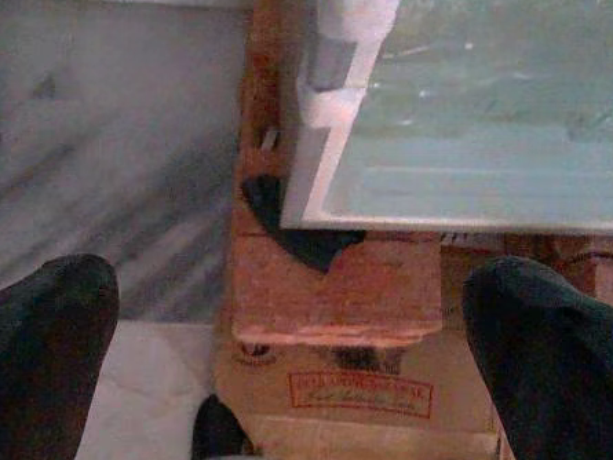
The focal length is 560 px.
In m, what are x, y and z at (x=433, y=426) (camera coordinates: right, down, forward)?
(0.153, 0.238, 0.686)

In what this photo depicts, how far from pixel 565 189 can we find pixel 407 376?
309 mm

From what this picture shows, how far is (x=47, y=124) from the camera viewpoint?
791 millimetres

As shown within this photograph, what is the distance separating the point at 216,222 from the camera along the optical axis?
0.75 m

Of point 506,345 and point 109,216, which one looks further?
point 109,216

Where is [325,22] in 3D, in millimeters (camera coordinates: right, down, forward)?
(8, -87, 241)

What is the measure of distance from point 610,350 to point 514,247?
0.68 meters

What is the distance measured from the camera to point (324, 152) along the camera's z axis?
36.5 centimetres

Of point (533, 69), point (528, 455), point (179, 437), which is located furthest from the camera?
point (179, 437)

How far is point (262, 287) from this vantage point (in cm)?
54.6

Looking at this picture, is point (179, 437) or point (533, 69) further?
point (179, 437)

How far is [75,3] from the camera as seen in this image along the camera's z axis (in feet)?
2.81

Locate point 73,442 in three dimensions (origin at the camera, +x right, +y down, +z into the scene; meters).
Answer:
(-0.036, 0.033, 0.082)

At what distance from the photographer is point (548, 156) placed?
51.4 cm

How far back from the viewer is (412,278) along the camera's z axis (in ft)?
1.83

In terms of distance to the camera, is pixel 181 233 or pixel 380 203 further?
pixel 181 233

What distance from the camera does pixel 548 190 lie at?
0.51 m

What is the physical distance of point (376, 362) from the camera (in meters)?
0.71

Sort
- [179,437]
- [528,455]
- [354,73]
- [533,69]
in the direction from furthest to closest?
[179,437], [533,69], [354,73], [528,455]

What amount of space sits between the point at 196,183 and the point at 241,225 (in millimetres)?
233

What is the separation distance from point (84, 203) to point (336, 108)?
553 millimetres

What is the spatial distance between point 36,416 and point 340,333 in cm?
52.9

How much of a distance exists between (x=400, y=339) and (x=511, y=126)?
0.23 metres
